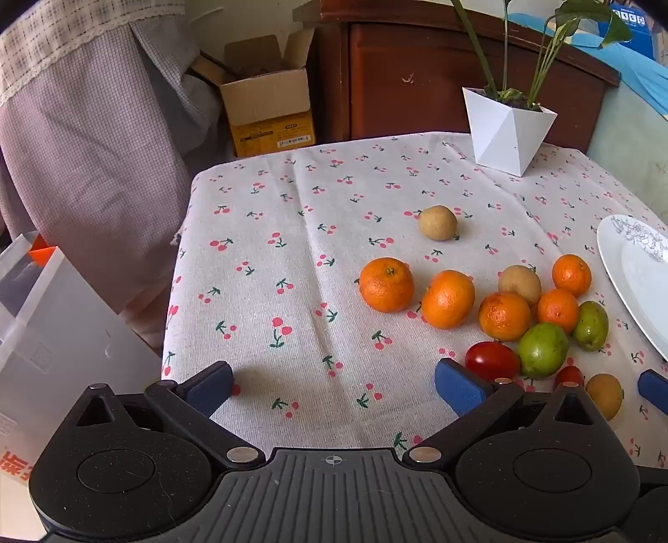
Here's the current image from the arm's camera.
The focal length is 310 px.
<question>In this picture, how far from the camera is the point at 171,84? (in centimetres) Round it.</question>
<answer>28 centimeters</answer>
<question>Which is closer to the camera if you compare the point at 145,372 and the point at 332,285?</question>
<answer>the point at 332,285</answer>
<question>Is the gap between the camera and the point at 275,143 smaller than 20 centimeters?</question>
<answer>no</answer>
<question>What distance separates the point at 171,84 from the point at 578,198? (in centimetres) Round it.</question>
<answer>50 centimeters</answer>
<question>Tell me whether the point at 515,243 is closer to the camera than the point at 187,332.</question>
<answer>no</answer>
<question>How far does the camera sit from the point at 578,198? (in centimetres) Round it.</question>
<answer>27 centimeters</answer>
